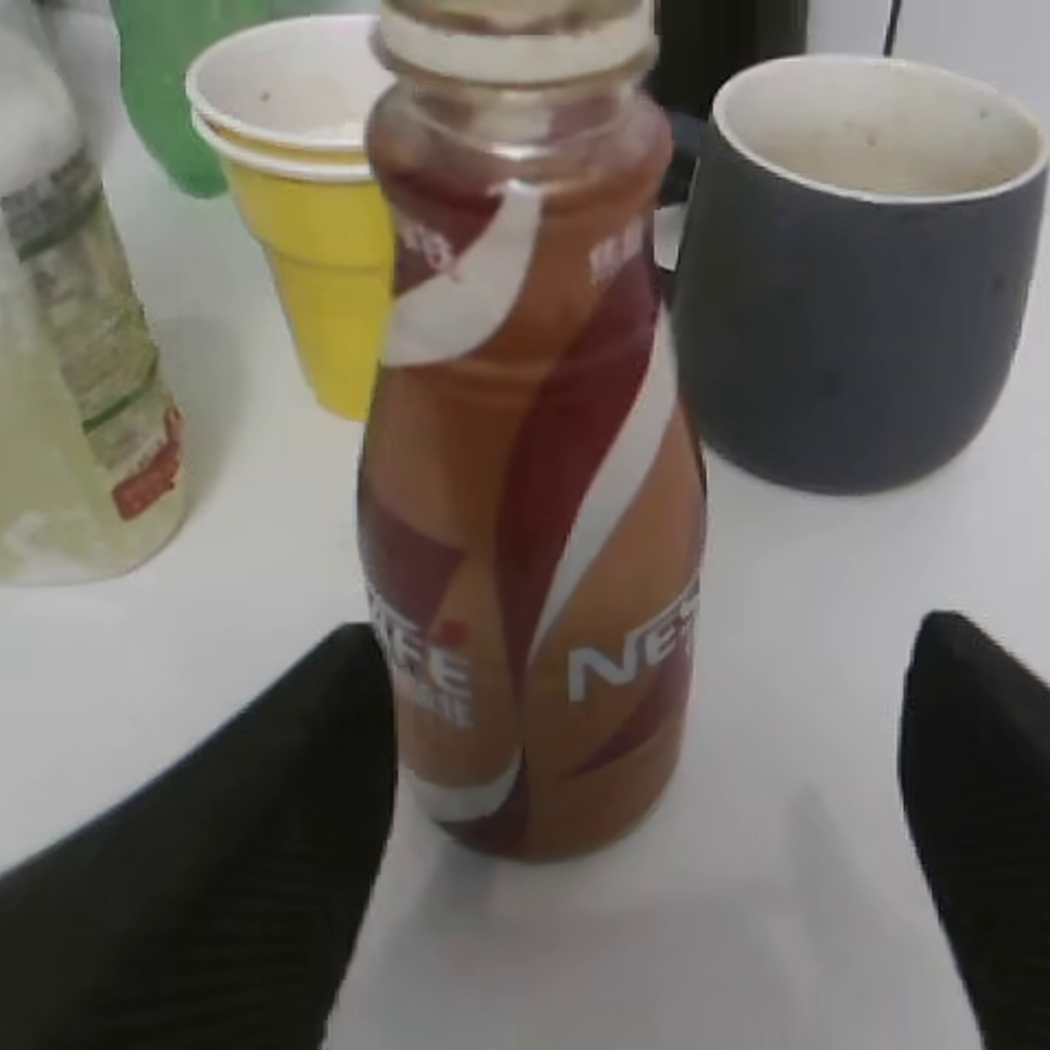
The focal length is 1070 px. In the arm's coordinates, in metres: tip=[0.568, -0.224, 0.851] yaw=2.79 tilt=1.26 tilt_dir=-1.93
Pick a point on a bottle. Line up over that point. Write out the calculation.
Bottle: at (532, 475)
Spot straight below the gripper: (624, 1024)
Offset right in the picture ≈ -0.016 m
Offset up in the picture ≈ 0.031 m
Picture right, in the arm's axes = (cos(yaw), sin(yaw)) = (cos(2.79), sin(2.79)) = (-0.939, 0.344)
Picture up, in the arm's axes = (-sin(yaw), cos(yaw)) = (-0.344, -0.939)
Move = offset right × picture right + offset up × picture up = -0.016 × (-0.939, 0.344) + 0.031 × (-0.344, -0.939) = (0.004, -0.035) m
Target = tip + move = (0.568, -0.224) + (0.004, -0.035) = (0.572, -0.259) m
Length of the move = √(0.004² + (-0.035)²) = 0.035 m
Lined up before moving (within 0.02 m)? 0.035 ≥ 0.02, so no
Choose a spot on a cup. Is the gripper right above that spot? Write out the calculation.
Cup: at (862, 230)
Spot straight below the gripper: (624, 1024)
Offset right in the picture ≈ 0.046 m
Offset up in the picture ≈ 0.129 m
Picture right, in the arm's axes = (cos(yaw), sin(yaw)) = (cos(2.79), sin(2.79)) = (-0.939, 0.344)
Picture up, in the arm's axes = (-sin(yaw), cos(yaw)) = (-0.344, -0.939)
Move = offset right × picture right + offset up × picture up = 0.046 × (-0.939, 0.344) + 0.129 × (-0.344, -0.939) = (-0.088, -0.105) m
Target = tip + move = (0.568, -0.224) + (-0.088, -0.105) = (0.480, -0.329) m
Length of the move = √((-0.088)² + (-0.105)²) = 0.137 m
Lined up (within 0.02 m)? 0.137 ≥ 0.02, so no
